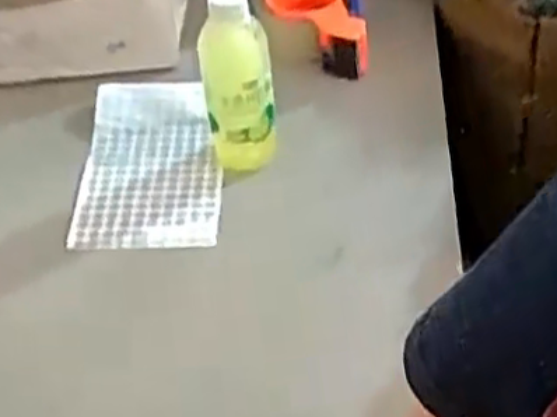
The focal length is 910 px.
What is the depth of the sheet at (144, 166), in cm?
83.3
